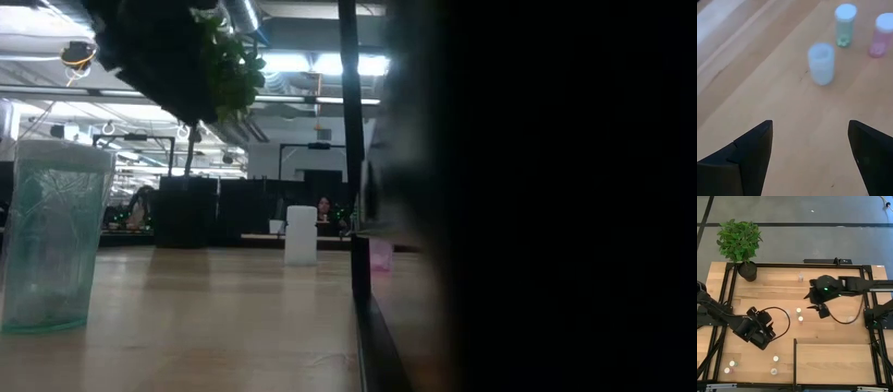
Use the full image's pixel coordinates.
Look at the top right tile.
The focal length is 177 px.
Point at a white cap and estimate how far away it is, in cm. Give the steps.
Position in the image: (845, 11)
Opposite edges: (834, 12), (856, 12)
Apparent size = 856 − 834 = 22 px
Actual size ≈ 2.7 cm
Distance from the camera = focal length × actual size ÷ apparent size = 177 × 2.7 ÷ 22 = 21.7 cm
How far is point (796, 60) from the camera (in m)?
0.289
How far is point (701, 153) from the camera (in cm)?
25.9
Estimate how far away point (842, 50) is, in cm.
28.0
